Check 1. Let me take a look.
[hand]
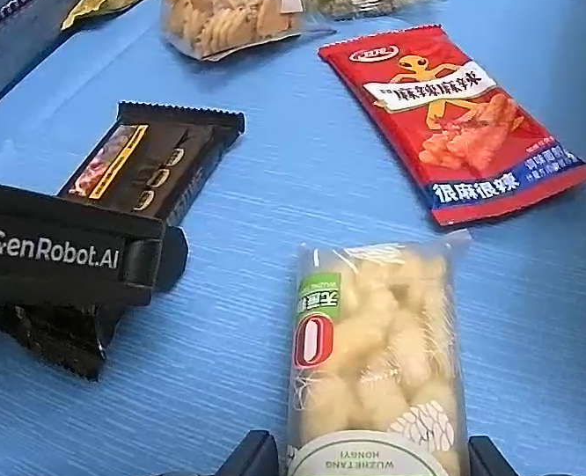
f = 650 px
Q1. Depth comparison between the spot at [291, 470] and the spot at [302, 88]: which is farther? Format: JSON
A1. {"result": "spot at [302, 88]"}

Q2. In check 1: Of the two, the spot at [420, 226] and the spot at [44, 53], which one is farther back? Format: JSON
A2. {"result": "spot at [44, 53]"}

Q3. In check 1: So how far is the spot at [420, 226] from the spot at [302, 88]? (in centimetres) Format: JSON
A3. {"result_cm": 10.4}

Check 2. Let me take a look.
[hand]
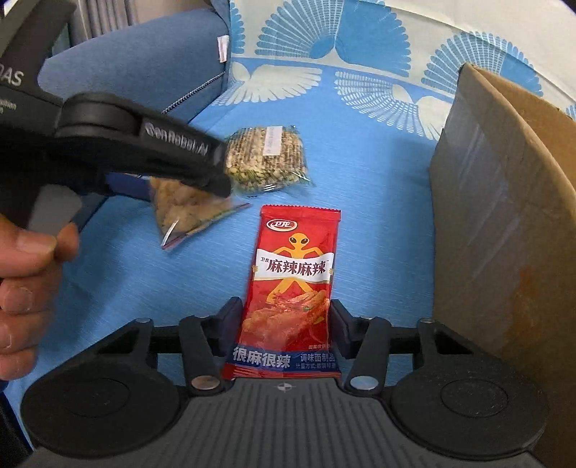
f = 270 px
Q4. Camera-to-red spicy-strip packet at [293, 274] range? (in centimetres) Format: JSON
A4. {"result_cm": 15.8}

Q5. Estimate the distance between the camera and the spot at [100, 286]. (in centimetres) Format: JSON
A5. {"result_cm": 18.0}

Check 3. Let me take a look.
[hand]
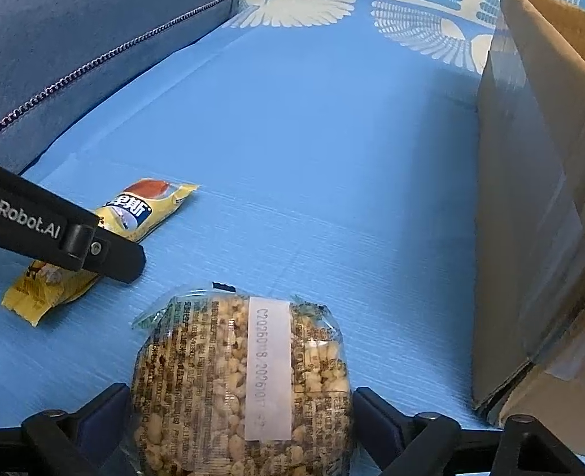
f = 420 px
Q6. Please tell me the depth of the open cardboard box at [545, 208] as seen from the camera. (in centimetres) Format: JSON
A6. {"result_cm": 13.0}

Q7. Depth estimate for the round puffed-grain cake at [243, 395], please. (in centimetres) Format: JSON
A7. {"result_cm": 11.4}

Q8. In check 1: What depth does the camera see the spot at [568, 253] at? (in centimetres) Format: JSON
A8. {"result_cm": 21.2}

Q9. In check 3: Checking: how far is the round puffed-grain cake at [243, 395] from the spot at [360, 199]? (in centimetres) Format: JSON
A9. {"result_cm": 16.7}

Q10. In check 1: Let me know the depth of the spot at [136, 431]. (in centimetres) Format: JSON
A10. {"result_cm": 17.9}

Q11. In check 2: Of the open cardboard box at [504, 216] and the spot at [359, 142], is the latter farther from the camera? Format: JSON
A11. {"result": true}

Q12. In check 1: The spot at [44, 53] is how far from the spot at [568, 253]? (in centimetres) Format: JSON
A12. {"result_cm": 31.4}

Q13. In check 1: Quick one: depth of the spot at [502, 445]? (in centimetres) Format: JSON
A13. {"result_cm": 16.4}

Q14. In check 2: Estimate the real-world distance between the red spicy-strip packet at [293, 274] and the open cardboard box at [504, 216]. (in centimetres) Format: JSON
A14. {"result_cm": 11.9}

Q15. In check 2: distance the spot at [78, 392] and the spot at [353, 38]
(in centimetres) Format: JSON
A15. {"result_cm": 52.3}

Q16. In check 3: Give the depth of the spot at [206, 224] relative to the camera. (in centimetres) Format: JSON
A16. {"result_cm": 23.2}

